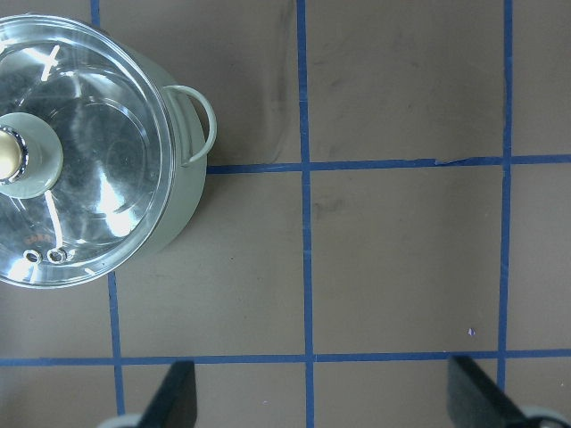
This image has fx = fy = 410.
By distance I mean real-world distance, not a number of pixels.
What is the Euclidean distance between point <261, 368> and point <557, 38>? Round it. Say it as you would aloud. Fifty-two centimetres.
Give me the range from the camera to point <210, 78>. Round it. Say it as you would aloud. Forty-eight centimetres.
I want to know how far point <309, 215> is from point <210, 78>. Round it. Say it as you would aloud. Twenty centimetres.
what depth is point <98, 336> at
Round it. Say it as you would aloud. Fifty-two centimetres.
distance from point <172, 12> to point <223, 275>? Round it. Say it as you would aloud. Thirty-two centimetres.
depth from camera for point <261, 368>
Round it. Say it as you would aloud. Fifty-two centimetres.
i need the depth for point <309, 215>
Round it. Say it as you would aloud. Fifty centimetres.
